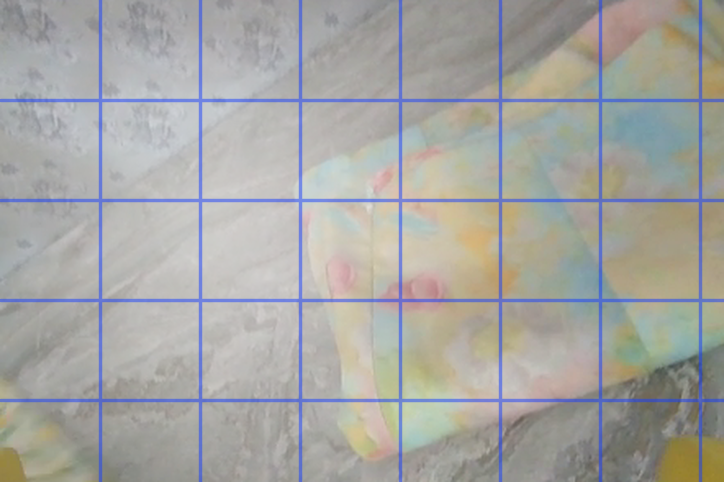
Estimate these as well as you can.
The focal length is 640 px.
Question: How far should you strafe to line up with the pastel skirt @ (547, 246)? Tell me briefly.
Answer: 9.7 cm right to line up with the pastel skirt @ (547, 246).

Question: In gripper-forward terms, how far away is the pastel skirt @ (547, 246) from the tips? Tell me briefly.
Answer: Close to 19.3 cm.

